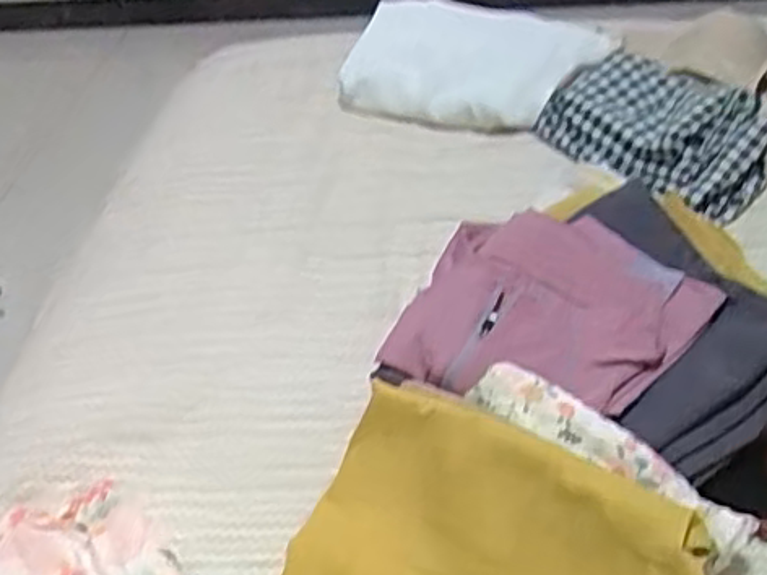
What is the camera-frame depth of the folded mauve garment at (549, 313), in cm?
72.3
